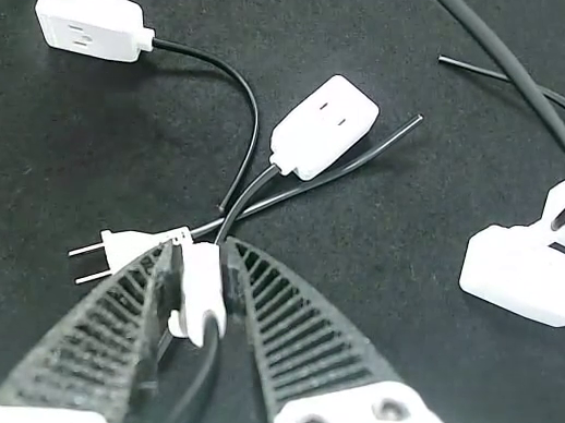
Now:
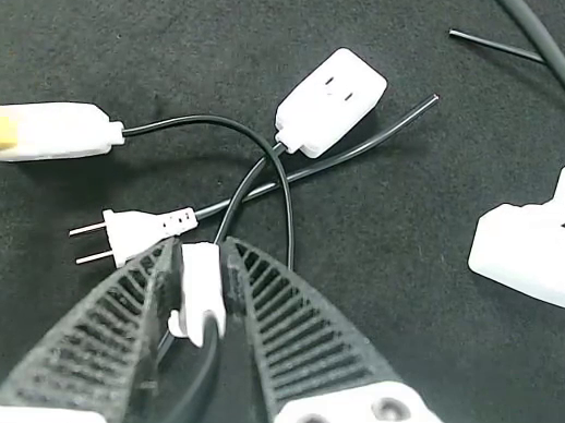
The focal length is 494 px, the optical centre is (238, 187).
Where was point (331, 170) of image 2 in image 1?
[324, 190]
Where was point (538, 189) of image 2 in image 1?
[526, 210]
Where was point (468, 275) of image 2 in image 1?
[459, 294]
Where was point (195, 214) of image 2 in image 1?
[191, 232]
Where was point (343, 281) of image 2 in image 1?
[337, 301]
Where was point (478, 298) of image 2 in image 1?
[469, 316]
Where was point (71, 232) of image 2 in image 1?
[70, 253]
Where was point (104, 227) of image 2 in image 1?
[102, 247]
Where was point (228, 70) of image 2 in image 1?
[225, 95]
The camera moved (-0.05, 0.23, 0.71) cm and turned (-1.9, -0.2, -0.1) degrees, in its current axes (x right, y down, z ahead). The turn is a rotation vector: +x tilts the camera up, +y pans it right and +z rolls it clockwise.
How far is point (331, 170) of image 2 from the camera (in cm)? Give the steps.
In image 1: (324, 190)
Lens distortion: small
Corrected for the turn = (324, 190) rotated by (1.9, 0.2, 0.1) degrees = (326, 174)
Parallax in x = 326 - 331 = -5 px, too small to triangulate
Depth ~ 23.6 cm
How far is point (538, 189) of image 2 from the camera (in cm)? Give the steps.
In image 1: (526, 210)
Lens distortion: small
Corrected for the turn = (526, 210) rotated by (1.9, 0.2, 0.1) degrees = (528, 194)
Parallax in x = 528 - 538 = -10 px
Pixels from centre = 528 - 238 = 290 px
Depth = (focal length * move right - pixels from centre * move ahead) / parallax = (494 * (-0.05) - 290 * 0.71) / (-10) = (-24.7 - 205.9) / (-10) = -230.6 / (-10) = 23.1 cm
